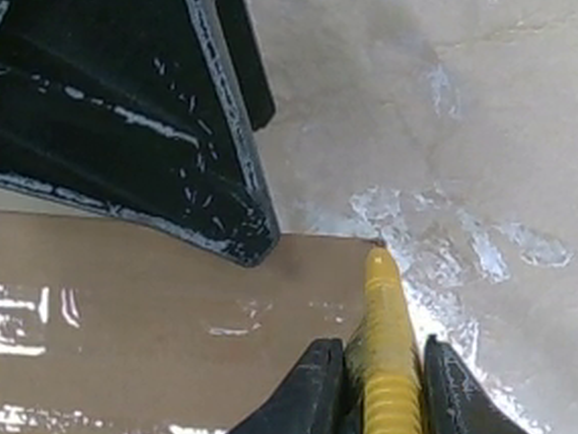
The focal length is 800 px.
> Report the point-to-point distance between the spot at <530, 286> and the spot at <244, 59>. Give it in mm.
Just about 148 millimeters.
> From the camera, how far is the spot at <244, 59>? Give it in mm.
It's about 253 millimeters away.
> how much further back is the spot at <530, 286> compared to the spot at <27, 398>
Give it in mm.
About 100 millimeters further away.
